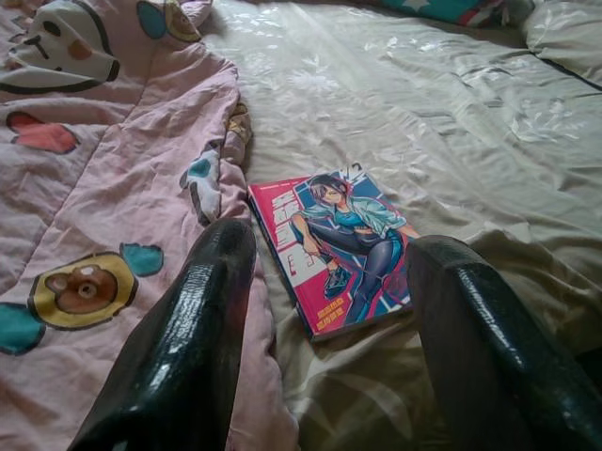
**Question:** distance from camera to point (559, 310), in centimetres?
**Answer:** Depth: 42 centimetres.

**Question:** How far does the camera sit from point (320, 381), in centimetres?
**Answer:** Somewhere near 31 centimetres.

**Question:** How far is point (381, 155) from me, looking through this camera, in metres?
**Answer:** About 0.57 metres.

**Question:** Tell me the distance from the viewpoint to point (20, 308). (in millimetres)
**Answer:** The camera is 298 millimetres from point (20, 308).

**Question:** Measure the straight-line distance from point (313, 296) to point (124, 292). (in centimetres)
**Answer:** Roughly 17 centimetres in a straight line.

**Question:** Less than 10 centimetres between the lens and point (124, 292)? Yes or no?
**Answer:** No

